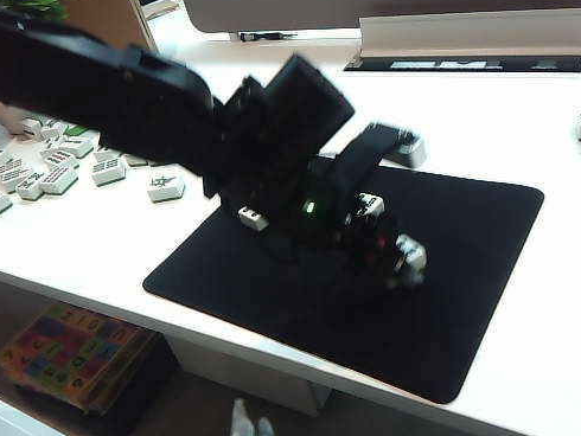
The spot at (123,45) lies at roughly 1119mm from the camera.
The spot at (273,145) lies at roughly 375mm from the camera.
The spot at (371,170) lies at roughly 437mm from the camera.
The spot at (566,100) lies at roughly 708mm from the camera.
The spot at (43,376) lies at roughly 1303mm from the camera.
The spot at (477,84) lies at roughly 796mm from the camera.
